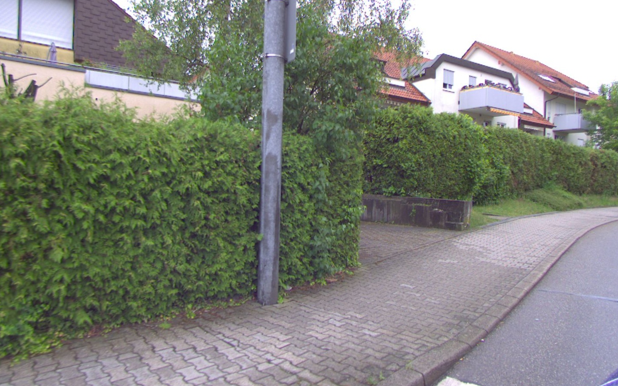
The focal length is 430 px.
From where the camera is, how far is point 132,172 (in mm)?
3716

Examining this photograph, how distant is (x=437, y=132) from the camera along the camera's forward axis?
13.2 meters

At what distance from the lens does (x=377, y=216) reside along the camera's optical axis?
1377 cm

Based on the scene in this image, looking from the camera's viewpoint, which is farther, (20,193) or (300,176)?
(300,176)

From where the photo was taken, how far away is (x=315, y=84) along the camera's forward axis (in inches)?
266

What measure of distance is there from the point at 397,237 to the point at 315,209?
4570 millimetres

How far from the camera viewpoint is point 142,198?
149 inches

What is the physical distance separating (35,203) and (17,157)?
0.37 metres

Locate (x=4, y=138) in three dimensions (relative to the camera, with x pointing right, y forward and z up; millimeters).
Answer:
(-2295, 2994, 391)

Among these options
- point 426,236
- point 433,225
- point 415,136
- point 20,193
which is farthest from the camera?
point 415,136

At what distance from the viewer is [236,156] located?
4.62 m

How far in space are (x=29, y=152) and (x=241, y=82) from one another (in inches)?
143

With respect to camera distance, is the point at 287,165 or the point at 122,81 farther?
the point at 122,81

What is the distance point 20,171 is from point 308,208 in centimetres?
334

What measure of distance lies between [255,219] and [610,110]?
39.9 meters

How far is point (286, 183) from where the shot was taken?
522cm

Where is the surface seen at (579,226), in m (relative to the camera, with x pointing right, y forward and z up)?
(8.32, 14.25, -1.00)

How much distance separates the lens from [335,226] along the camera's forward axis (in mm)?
6229

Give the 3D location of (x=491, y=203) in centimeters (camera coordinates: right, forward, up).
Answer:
(745, 1853, -40)

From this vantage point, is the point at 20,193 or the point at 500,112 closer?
the point at 20,193

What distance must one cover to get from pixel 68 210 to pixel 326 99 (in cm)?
421

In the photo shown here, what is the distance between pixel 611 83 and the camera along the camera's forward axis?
120ft

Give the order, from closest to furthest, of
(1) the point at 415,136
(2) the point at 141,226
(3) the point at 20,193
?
(3) the point at 20,193
(2) the point at 141,226
(1) the point at 415,136
